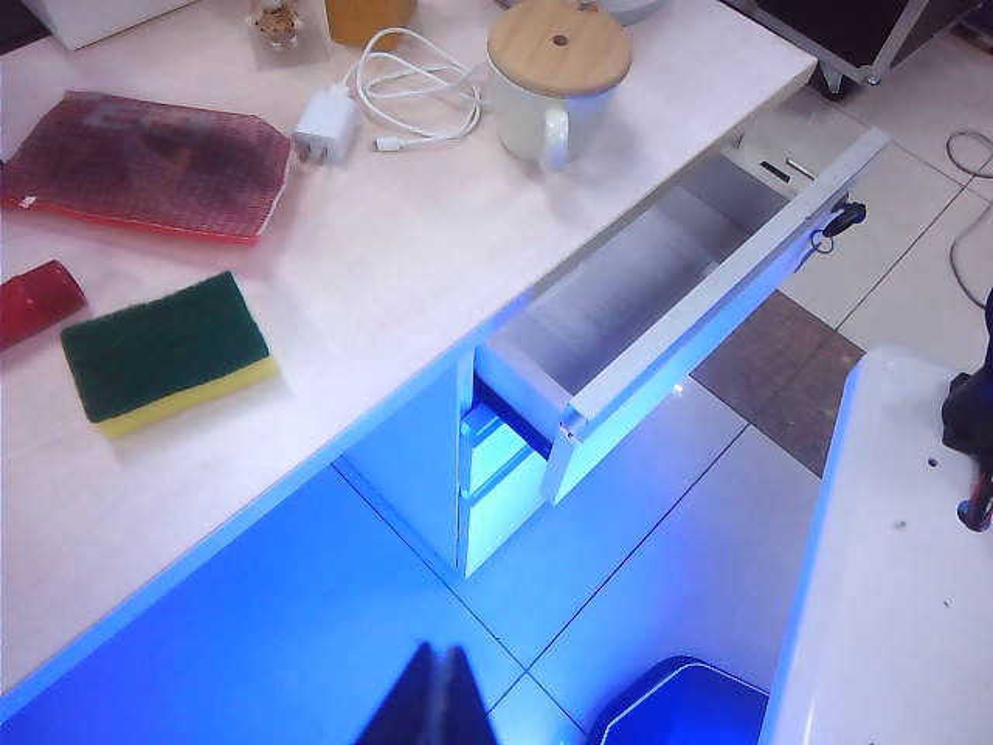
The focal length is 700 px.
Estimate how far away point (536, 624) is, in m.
1.157
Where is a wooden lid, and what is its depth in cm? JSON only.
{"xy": [557, 79], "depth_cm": 48.5}
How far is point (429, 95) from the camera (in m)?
0.586
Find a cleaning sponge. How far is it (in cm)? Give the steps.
Location: (168, 349)
Opposite edges: (151, 302), (188, 409)
Size in the image = sqrt((188 - 151)^2 + (409 - 302)^2) = 113 px
Real size ≈ 6.9 cm
Distance from the camera = focal length * real size / size in the image = 700 * 6.9 / 113 = 42.7 cm
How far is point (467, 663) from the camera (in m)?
1.117
